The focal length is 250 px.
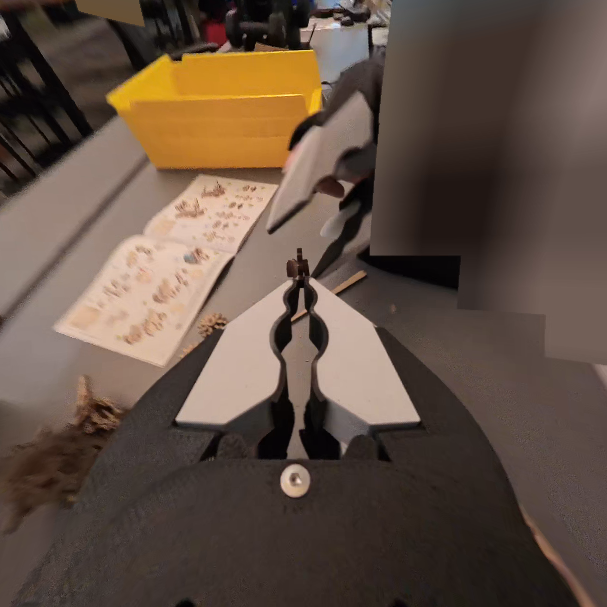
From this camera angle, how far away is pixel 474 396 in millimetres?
208

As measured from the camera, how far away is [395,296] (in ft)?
0.885

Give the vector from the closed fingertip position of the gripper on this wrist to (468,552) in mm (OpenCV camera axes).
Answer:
(27, 55, -111)

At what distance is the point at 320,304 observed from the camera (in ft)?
0.359

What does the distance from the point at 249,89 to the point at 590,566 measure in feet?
2.371

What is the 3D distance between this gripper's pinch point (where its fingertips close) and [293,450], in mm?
134

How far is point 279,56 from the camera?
456mm

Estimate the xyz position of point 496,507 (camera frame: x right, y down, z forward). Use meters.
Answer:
(0.038, 0.040, 0.049)

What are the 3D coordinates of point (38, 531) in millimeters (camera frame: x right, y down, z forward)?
(-185, 159, 177)

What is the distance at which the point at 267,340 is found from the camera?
0.091 m

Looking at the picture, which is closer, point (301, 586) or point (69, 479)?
point (301, 586)

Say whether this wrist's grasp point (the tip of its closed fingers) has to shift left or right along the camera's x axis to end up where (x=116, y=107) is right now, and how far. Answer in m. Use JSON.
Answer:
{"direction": "left", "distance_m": 0.267}

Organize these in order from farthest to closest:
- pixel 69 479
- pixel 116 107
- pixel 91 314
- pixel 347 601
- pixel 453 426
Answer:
pixel 116 107 > pixel 91 314 > pixel 69 479 > pixel 453 426 > pixel 347 601

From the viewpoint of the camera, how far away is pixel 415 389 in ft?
0.239

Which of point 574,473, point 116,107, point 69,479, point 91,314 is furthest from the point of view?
point 116,107

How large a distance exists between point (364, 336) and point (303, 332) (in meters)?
0.163

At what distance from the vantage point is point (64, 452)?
0.507 feet

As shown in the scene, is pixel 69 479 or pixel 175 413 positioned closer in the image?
pixel 175 413

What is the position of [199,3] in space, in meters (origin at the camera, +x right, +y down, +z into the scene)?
(-1.310, -3.763, 3.193)

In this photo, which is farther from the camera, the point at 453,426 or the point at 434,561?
the point at 453,426

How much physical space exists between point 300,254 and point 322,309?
5.5 cm

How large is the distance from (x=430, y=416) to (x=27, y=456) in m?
0.215

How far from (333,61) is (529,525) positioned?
3.696ft

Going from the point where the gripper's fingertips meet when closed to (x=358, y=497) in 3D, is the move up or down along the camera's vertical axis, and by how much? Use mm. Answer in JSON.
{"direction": "down", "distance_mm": 51}

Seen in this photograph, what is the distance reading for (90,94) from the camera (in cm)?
280.5

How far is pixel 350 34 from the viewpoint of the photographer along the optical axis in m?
1.008

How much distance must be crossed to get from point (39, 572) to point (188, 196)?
16.89 inches
